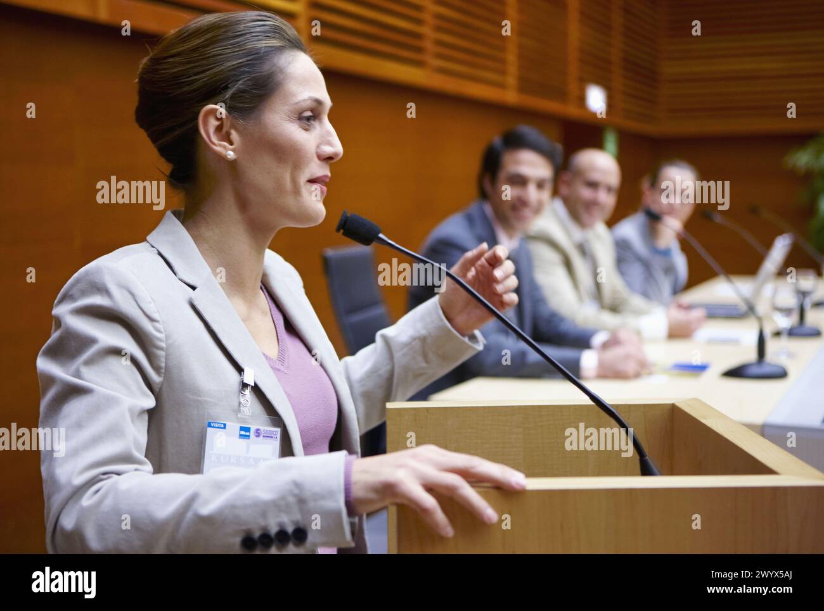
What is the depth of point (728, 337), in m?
3.490
